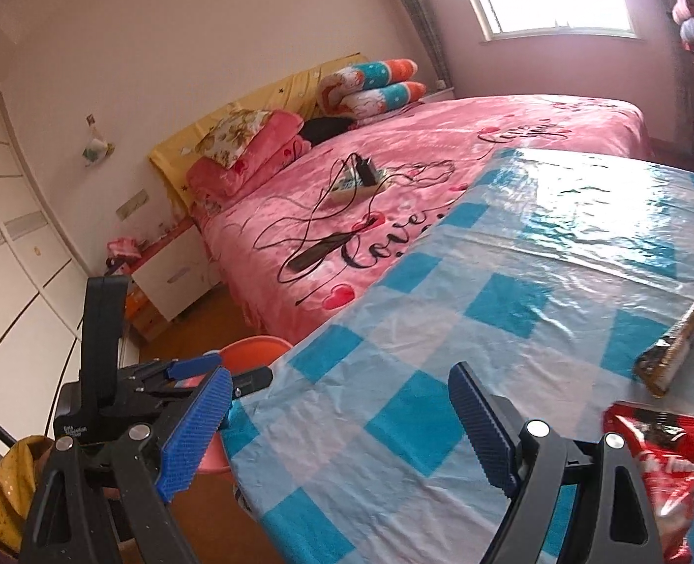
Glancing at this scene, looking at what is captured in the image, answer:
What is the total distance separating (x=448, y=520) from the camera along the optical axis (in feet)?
0.365

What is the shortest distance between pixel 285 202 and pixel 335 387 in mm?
940

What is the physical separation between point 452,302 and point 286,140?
1637mm

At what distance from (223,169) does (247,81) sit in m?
0.937

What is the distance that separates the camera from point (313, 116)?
6.645 ft

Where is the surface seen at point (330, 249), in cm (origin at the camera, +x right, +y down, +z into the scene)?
(-3.4, -6.6, 61.2)

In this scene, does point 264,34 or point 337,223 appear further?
point 264,34

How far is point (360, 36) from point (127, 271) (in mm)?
2655

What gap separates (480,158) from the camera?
68.4cm

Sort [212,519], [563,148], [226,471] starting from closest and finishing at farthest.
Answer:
1. [226,471]
2. [563,148]
3. [212,519]

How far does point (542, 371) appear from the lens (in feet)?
0.504

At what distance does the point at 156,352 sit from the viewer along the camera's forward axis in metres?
1.535

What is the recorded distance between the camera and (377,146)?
3.857 feet

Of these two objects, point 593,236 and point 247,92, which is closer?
point 593,236

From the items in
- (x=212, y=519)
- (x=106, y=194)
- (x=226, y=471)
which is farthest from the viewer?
(x=106, y=194)

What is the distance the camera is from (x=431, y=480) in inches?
5.27

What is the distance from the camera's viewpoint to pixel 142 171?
159.9 cm

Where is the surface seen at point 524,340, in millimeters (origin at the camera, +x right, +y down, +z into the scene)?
(121, 39, 178)

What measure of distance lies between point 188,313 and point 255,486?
1875 mm

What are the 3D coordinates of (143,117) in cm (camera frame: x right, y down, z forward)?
(-136.0, -111.6, 146.9)

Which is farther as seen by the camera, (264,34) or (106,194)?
(264,34)

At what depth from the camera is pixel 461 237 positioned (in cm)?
29.8

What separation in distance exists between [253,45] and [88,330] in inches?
95.89
